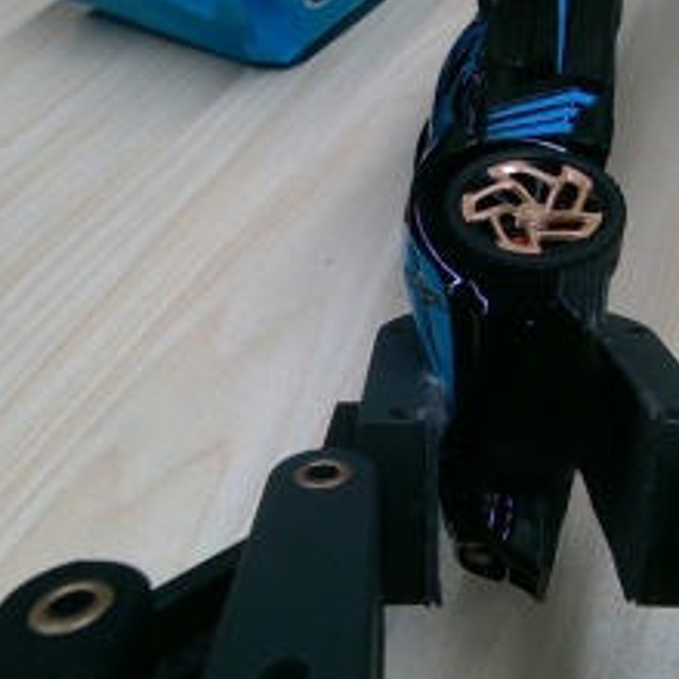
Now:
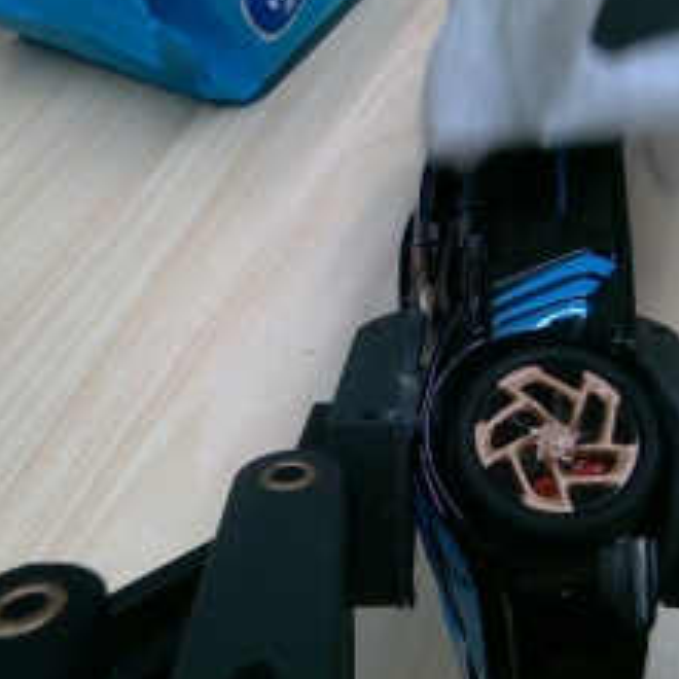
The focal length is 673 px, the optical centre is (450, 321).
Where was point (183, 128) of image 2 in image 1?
[228, 85]
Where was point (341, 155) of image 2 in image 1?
[369, 109]
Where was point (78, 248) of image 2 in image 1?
[125, 176]
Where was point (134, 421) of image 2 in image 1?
[163, 312]
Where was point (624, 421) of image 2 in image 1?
moved
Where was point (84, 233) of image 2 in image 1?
[131, 164]
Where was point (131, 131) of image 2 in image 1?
[180, 86]
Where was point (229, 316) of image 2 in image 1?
[258, 232]
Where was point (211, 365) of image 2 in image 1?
[237, 270]
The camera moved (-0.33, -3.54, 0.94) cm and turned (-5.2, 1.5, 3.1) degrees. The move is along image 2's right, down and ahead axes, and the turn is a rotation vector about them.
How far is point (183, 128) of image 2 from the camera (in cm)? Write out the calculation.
In image 1: (228, 85)
Lens distortion: small
Without the rotation = (228, 85) rotated by (5.2, -1.5, -3.1) degrees = (185, 25)
Parallax in y = 25 − 128 = -103 px
Pixels from centre = 25 − 321 = -296 px
Depth = (focal length × move down − pixels from centre × move ahead) / parallax = (673 × (-3.54) − (-296) × 0.94) / (-103) = (-2382.42 − (-278.24)) / (-103) = -2104.18 / (-103) = 20.4 cm
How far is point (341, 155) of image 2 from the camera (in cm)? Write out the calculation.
In image 1: (369, 109)
Lens distortion: small
Without the rotation = (369, 109) rotated by (5.2, -1.5, -3.1) degrees = (335, 44)
Parallax in y = 44 − 155 = -111 px
Pixels from centre = 44 − 321 = -277 px
Depth = (focal length × move down − pixels from centre × move ahead) / parallax = (673 × (-3.54) − (-277) × 0.94) / (-111) = (-2382.42 − (-260.38)) / (-111) = -2122.04 / (-111) = 19.1 cm
